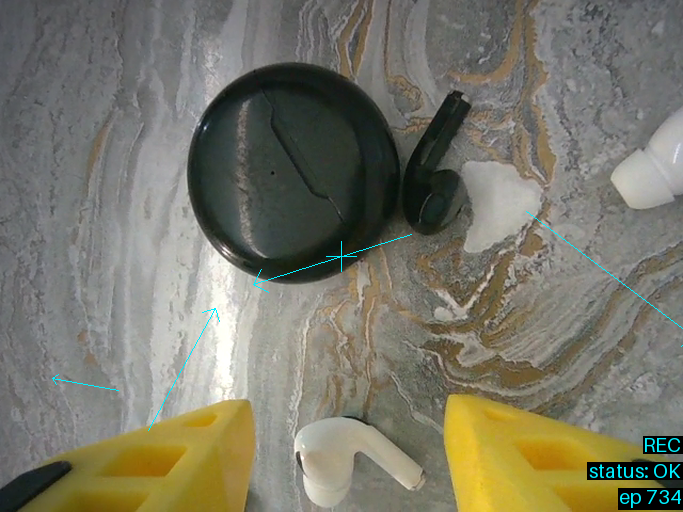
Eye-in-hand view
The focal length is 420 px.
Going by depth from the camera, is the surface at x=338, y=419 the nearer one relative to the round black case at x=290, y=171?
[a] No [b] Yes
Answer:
[a] No
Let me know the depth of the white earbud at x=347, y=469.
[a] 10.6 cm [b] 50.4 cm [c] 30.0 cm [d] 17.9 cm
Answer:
[a] 10.6 cm
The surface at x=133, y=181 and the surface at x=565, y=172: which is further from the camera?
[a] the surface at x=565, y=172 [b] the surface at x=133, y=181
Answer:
[b] the surface at x=133, y=181
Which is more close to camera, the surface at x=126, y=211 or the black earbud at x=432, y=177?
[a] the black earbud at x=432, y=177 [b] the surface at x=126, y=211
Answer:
[a] the black earbud at x=432, y=177
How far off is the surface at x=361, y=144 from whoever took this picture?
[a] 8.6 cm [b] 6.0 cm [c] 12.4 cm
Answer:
[a] 8.6 cm
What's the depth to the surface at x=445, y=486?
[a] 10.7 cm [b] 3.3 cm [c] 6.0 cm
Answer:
[a] 10.7 cm
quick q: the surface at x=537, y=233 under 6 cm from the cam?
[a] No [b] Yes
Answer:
[a] No
